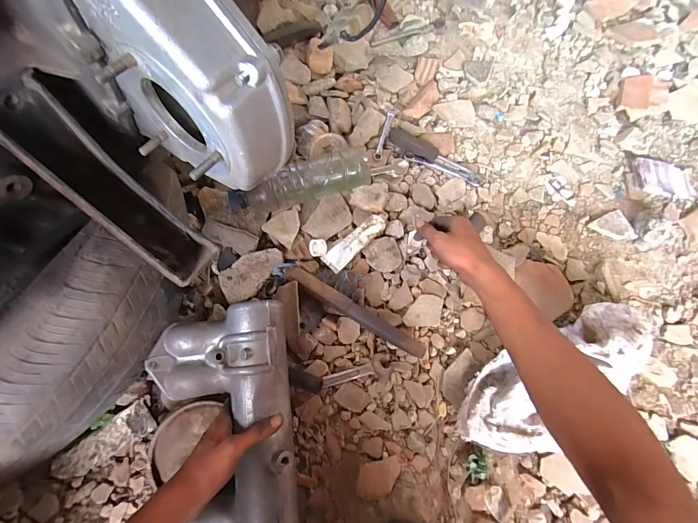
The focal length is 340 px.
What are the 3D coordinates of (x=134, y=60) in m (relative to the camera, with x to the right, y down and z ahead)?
(-0.153, -0.143, 0.242)

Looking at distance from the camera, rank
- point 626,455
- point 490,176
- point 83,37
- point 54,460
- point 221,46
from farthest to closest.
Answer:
point 490,176
point 54,460
point 626,455
point 83,37
point 221,46

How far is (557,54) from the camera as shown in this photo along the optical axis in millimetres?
656

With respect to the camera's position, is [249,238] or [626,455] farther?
[249,238]

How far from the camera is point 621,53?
0.65 metres

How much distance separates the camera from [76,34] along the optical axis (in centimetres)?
24.2

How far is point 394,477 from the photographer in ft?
1.57

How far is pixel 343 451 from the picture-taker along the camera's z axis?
49.3cm

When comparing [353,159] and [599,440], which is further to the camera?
[353,159]

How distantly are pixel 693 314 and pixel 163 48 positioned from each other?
0.77 metres

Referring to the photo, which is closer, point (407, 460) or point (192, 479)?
point (192, 479)

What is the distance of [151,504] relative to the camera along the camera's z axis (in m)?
0.33

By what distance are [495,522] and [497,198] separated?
493 mm

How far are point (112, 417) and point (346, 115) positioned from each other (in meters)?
0.59

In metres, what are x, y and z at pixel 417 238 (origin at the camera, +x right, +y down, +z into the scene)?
(0.104, -0.035, 0.518)

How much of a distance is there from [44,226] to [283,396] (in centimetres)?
34.0

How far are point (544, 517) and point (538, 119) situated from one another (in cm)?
64.1

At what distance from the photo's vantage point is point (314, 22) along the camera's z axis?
645mm

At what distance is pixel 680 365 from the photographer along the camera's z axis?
20.46 inches

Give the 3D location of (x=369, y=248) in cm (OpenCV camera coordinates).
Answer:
(3.3, -2.2, 55.6)

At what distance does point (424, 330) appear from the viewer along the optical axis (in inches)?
21.39

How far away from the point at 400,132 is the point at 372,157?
0.208 feet

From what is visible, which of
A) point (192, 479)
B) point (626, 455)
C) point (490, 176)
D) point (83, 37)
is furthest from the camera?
point (490, 176)
